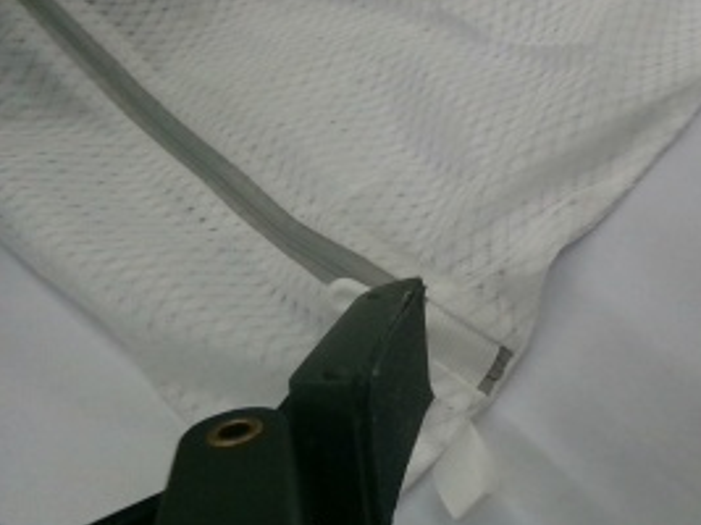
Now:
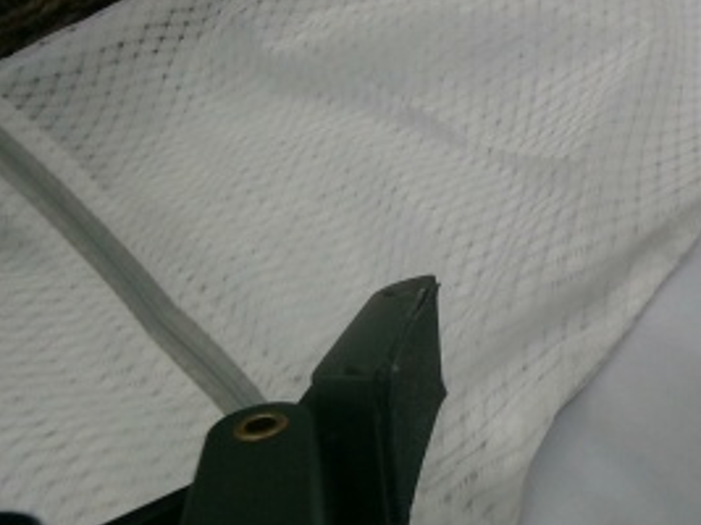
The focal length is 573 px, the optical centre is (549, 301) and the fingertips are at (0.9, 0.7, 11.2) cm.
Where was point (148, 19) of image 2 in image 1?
out of view
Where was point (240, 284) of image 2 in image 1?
[288, 145]
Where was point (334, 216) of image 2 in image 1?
[371, 97]
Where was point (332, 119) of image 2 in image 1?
[366, 19]
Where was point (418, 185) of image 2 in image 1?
[446, 71]
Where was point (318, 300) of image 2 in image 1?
[359, 160]
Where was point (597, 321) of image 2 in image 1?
[602, 181]
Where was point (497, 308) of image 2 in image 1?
[517, 163]
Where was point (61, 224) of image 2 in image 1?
[116, 97]
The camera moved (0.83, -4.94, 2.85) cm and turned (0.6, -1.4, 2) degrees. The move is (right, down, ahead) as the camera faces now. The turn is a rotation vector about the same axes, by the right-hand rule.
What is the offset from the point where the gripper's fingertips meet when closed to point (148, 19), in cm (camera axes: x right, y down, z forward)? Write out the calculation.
In image 1: out of view, so can't triangulate
Depth by eye ~ 24.9 cm
Right of the camera ~ -17.7 cm
Down from the camera ~ -12.4 cm
Offset = (right, down, depth) - fingertips = (-17.7, -12.4, 24.9) - (0.9, 0.7, 11.2) = (-18.6, -13.1, 13.7) cm
If I closed now, would that point be between the fingertips? no
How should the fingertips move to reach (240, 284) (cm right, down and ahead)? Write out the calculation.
In image 1: (288, 145)
Lens distortion: small
Without the rotation = (288, 145) rotated by (-0.6, 1.4, -2) degrees = (300, 162)
Disparity in y = 162 - 284 = -122 px
Pixels from centre = 162 - 301 = -139 px
Depth = (focal length * move down - pixels from centre * move ahead) / disparity = (573 * (-4.94) - (-139) * 2.85) / (-122) = (-2830.62 - (-396.15)) / (-122) = -2434.47 / (-122) = 20.0 cm
Right of the camera = (x - centre x) * depth / focal length = (240 - 549) * 20.0 / 573 = -10.8 cm
Down from the camera = (y - centre y) * depth / focal length = (284 - 301) * 20.0 / 573 = -0.6 cm
Offset = (right, down, depth) - fingertips = (-10.8, -0.6, 20.0) - (0.9, 0.7, 11.2) = (-11.7, -1.3, 8.8) cm
If I closed now, would that point be between the fingertips? no
